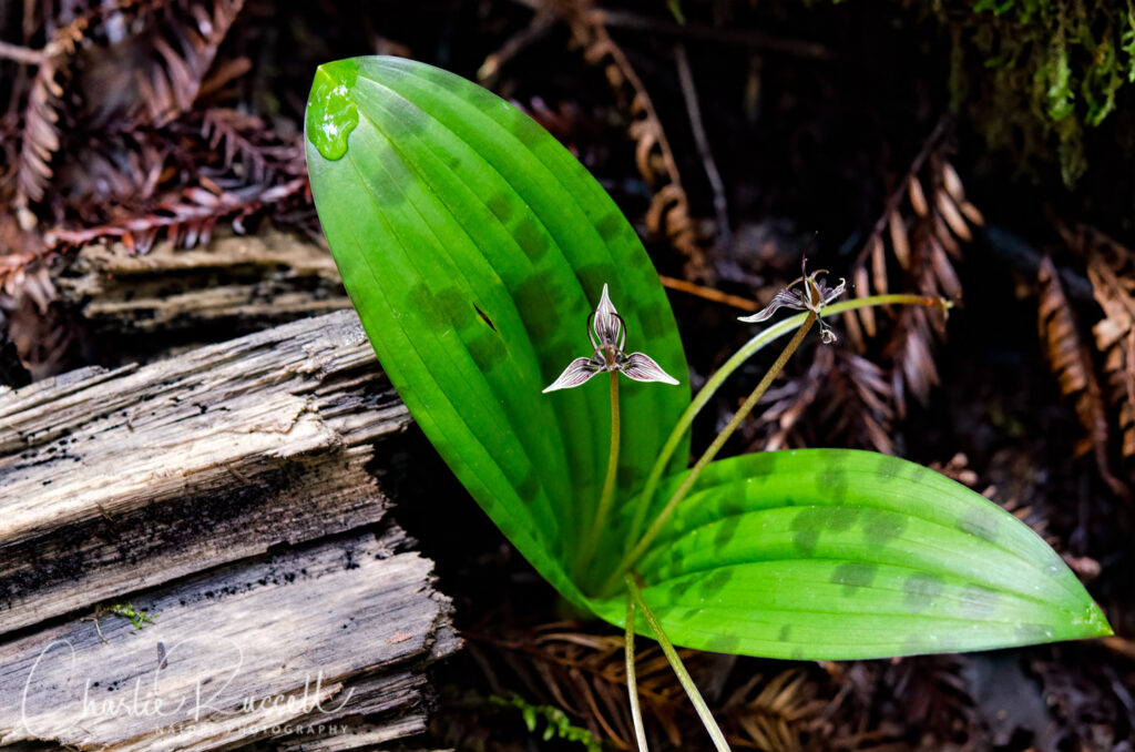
Of the wilted flower located at (609, 353) and the twig located at (715, 33), the one in front from the camera's view is the wilted flower.
The green leaf located at (491, 293) appears at a camera distance of 0.223 metres.
To grasp the decaying log located at (202, 285), the gripper must open about 0.020 metres.
Looking through the camera, the decaying log located at (202, 285) is about 0.271 metres away.
The distance between the lens and the thin flower stalk located at (738, 364) is 0.232 metres.
To grasp the twig located at (715, 33), the gripper must open about 0.004 metres.
A gripper closing on the thin flower stalk located at (738, 364) needs an opening of about 0.003 metres.
Measured in 3D, the distance from the twig located at (715, 33) to the decaying log located at (202, 285) is 0.166 metres.
